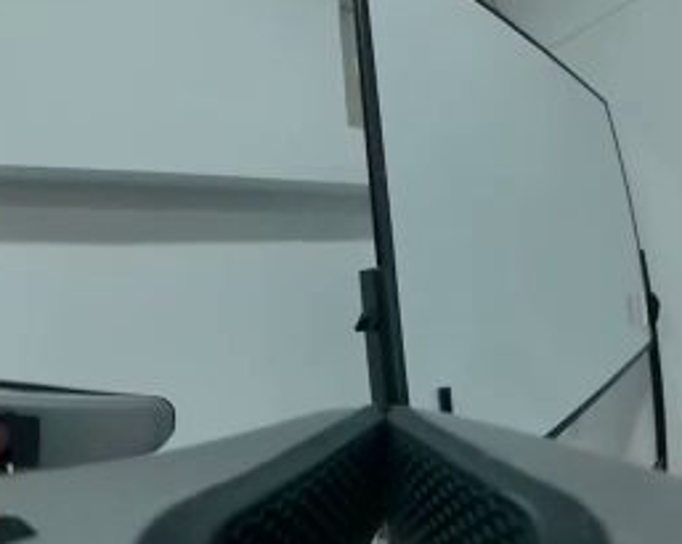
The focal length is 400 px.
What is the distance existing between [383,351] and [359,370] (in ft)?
2.926

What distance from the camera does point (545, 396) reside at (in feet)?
2.117

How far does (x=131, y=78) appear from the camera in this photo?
0.925 meters

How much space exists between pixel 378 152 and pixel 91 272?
0.834 m

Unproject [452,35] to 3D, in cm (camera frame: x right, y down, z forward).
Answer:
(19.4, -41.9, 61.4)

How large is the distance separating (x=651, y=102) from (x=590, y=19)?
1.611 feet

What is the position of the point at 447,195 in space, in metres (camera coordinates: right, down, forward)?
(0.148, -0.106, 0.538)

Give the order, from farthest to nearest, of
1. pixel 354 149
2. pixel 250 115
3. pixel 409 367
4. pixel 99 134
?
pixel 354 149 > pixel 250 115 > pixel 99 134 > pixel 409 367

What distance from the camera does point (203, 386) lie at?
3.455ft

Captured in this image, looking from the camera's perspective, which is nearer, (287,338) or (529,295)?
(529,295)

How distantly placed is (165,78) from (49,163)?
0.374 metres

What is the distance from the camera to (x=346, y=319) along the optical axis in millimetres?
1303

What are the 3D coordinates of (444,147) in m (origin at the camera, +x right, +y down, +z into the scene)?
(0.151, -0.181, 0.551)

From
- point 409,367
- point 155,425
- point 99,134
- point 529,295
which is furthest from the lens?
point 99,134

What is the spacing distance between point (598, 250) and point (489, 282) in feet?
1.816

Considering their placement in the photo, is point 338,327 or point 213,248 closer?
point 213,248

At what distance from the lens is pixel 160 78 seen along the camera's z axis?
96.2cm

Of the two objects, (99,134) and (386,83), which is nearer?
(386,83)

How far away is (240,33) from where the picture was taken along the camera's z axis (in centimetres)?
108.6

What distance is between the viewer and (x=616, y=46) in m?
1.238

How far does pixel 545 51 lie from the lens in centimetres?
91.2

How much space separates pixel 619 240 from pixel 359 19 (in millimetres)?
1054

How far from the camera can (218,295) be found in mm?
1106
